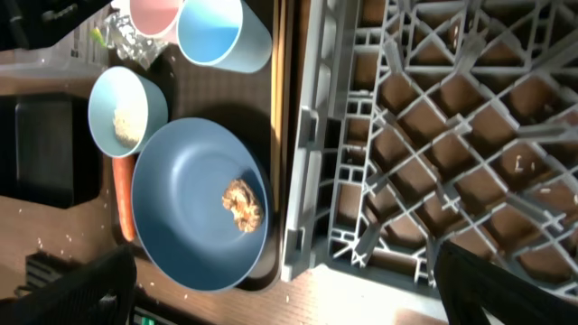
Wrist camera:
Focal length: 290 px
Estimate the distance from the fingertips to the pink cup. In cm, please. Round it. 32cm
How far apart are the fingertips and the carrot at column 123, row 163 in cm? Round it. 40cm
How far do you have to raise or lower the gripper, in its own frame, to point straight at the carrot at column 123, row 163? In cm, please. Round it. 11cm down
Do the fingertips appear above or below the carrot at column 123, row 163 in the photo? below
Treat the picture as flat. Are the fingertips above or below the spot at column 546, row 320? above
